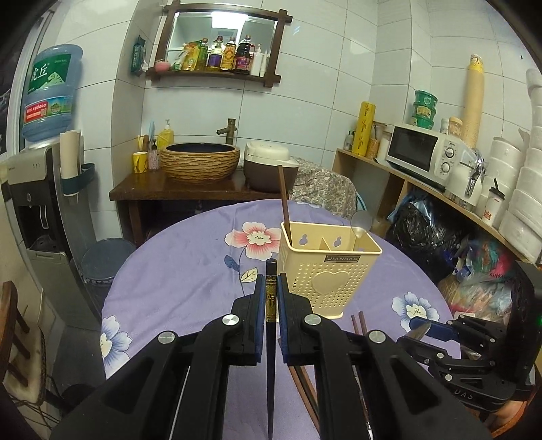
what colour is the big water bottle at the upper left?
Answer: The water bottle is blue.
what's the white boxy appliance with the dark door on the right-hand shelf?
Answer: a microwave oven
So is the point at <338, 288> further from the camera than 5 inches, would you say? (Y/N)
Answer: Y
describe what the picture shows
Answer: A kitchen-like room with black robot gripper parts over a table with a floral cloth, holding a utensil holder and some sticks, with a basin, bottles and appliances around it.
